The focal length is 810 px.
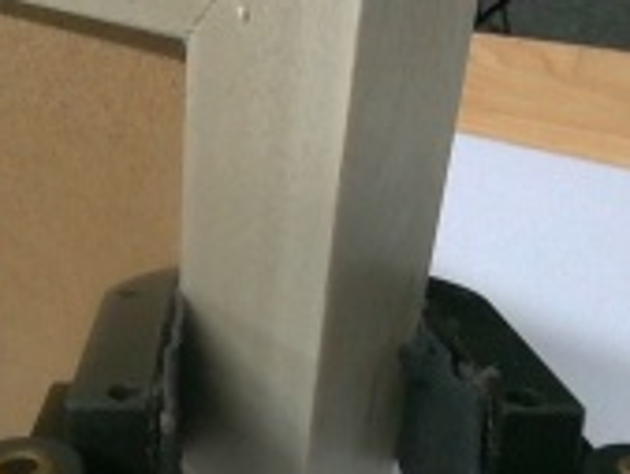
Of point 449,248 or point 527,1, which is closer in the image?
point 449,248

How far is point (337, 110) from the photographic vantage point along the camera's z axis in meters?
0.075

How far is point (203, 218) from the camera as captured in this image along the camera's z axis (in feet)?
0.288

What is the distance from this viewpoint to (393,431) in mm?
98

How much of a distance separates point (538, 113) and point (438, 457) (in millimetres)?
316

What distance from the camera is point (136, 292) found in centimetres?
9.4

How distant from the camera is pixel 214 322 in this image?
0.090 m

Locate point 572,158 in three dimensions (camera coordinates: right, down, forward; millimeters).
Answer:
(97, -29, 329)

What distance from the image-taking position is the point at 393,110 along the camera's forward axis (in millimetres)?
81

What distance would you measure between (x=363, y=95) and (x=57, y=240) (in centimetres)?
8.3

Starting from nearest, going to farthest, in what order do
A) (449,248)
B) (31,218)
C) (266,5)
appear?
(266,5), (31,218), (449,248)

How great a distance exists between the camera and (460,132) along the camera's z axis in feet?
1.158

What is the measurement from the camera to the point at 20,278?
158 mm

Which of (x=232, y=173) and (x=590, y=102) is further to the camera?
(x=590, y=102)

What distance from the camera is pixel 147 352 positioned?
0.079 metres

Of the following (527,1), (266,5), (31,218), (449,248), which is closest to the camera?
(266,5)

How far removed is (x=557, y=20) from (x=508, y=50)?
1.179 m

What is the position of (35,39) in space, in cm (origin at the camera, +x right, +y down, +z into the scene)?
(-4.4, -3.1, 12.5)

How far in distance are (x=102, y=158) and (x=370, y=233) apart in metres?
0.052

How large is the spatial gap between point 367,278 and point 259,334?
13mm

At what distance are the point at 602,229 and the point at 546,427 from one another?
0.778ft

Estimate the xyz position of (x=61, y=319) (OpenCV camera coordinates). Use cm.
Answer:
(-4.8, 1.6, 14.9)

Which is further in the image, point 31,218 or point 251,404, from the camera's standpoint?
point 31,218
